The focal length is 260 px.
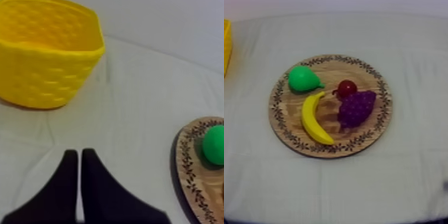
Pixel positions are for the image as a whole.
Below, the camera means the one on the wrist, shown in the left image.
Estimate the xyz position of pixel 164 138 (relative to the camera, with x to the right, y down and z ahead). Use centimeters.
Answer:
(9.4, 4.6, 45.0)

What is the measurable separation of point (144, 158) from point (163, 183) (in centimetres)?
5.1

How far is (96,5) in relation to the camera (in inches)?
25.01

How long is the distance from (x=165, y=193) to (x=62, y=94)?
0.21 meters

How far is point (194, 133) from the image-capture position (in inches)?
18.45

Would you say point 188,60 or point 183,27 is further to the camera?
point 188,60

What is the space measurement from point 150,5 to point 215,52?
9.75 inches

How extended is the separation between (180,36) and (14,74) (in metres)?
0.51

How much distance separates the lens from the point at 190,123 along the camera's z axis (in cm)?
48.3

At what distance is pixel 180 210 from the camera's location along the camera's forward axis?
341 millimetres

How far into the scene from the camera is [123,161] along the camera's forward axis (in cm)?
38.1

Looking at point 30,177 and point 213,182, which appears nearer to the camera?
point 30,177

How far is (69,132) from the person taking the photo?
1.287 ft

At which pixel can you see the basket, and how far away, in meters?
[38, 51], 0.311 meters

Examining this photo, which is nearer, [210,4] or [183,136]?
[183,136]

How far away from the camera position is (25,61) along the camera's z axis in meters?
0.32

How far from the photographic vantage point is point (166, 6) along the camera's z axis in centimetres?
64.0

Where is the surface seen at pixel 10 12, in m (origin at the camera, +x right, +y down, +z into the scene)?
(-0.194, -0.197, 0.451)

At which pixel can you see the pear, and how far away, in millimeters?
(220, 145), 402 millimeters
